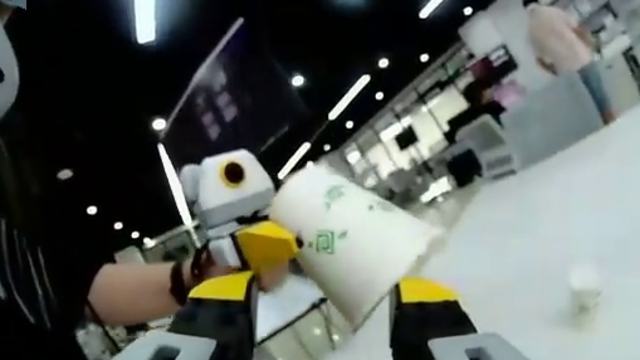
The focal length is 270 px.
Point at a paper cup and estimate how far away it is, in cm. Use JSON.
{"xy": [364, 243], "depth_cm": 11.4}
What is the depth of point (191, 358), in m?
0.048
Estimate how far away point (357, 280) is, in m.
0.109
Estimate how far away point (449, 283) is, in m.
0.558
